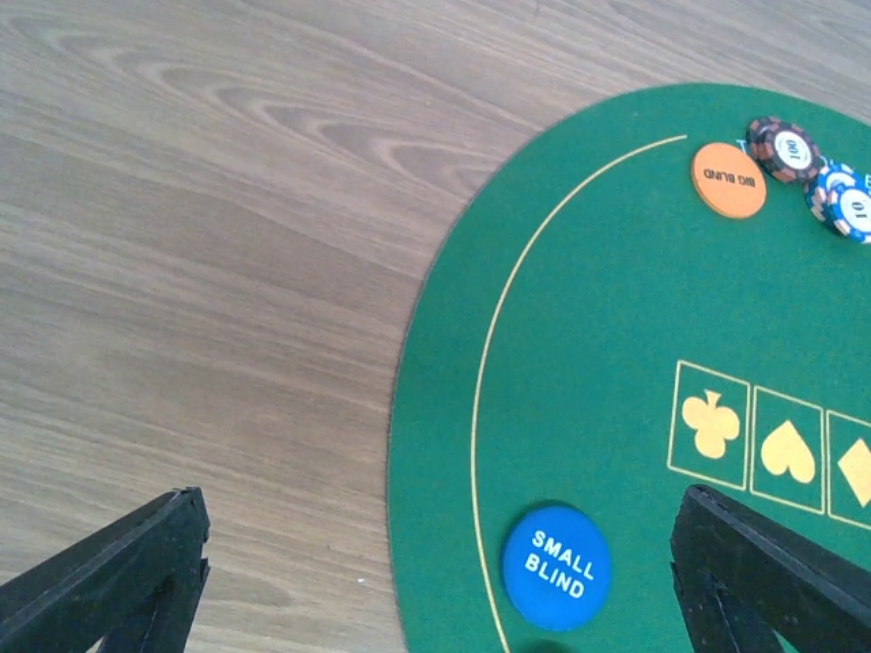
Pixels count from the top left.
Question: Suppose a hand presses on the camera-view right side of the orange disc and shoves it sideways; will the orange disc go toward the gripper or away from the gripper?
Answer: Toward the gripper

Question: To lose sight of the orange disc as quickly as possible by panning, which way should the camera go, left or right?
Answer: Left

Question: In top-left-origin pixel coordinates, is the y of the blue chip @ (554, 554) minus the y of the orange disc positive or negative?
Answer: Positive

